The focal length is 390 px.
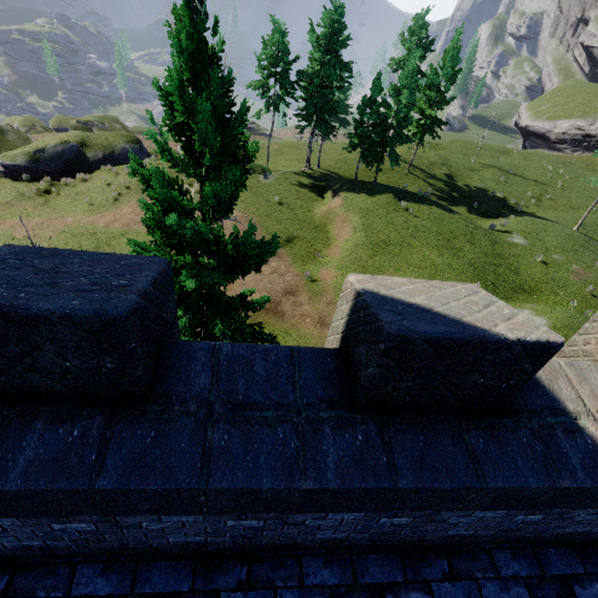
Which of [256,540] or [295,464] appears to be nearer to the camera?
[295,464]

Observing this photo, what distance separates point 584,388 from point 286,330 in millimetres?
18124

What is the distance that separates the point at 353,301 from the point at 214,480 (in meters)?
1.81

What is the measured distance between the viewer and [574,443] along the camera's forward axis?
3247mm

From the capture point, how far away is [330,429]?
9.94 ft

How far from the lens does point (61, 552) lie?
3.42 metres

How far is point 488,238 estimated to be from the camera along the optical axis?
31.0 metres

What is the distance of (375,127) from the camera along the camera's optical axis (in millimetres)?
33673

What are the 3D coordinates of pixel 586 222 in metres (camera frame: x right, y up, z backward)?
(30.01, 7.86, -40.09)

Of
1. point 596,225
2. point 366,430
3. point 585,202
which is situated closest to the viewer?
point 366,430

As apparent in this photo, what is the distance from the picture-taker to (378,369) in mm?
2801

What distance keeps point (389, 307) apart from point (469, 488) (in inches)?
59.6

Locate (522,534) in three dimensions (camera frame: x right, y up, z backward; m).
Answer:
(2.35, -2.48, -3.89)

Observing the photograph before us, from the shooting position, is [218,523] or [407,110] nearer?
[218,523]

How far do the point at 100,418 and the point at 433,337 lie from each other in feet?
8.07

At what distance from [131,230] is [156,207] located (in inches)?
936

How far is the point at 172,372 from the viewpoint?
3.21 meters

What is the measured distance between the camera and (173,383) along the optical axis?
3138 millimetres

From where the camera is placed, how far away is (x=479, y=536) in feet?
12.7

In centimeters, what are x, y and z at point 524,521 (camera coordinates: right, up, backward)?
(217, -214, -356)

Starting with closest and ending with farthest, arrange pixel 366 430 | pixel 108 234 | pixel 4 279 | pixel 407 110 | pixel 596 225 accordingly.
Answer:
pixel 4 279
pixel 366 430
pixel 108 234
pixel 407 110
pixel 596 225

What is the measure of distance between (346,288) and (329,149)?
46330 mm

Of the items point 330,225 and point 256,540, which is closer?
point 256,540
